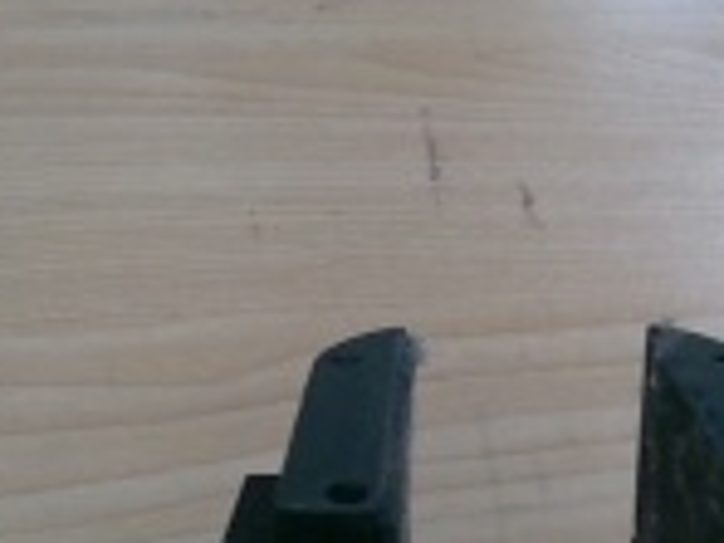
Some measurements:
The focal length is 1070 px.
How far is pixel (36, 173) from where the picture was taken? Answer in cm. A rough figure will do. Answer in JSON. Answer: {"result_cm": 26}
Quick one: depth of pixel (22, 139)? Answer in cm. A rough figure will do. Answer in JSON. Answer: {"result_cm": 27}
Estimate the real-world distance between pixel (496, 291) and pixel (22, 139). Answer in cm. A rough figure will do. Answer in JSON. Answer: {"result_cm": 12}
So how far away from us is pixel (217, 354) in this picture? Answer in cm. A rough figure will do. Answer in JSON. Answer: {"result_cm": 21}
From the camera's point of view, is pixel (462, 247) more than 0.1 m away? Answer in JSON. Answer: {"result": true}
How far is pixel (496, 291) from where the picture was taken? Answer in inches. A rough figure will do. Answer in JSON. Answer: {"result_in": 9}
